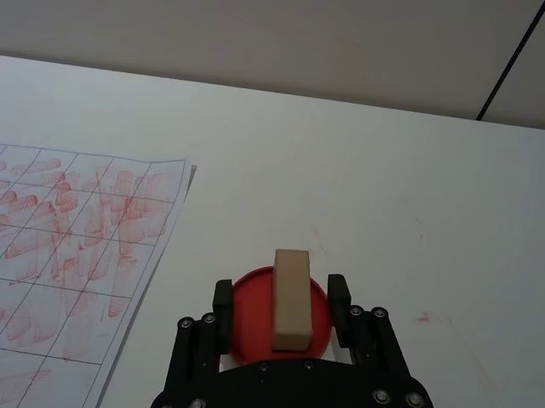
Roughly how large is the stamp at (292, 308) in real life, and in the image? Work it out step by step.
Real size ≈ 4.7 cm
Edge pixels: (291, 350), (294, 250)
Size in the image = √((294 − 291)² + (350 − 250)²) = 100 px
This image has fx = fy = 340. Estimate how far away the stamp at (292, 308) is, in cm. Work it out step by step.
Depth = focal length × real size ÷ size in the image = 340 × 4.7 ÷ 100 = 16.0 cm
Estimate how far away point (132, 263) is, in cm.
23.1
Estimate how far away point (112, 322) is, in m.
0.207
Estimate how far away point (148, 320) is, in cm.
20.8
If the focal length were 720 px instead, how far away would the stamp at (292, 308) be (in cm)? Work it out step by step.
Depth = focal length × real size ÷ size in the image = 720 × 4.7 ÷ 100 = 33.8 cm
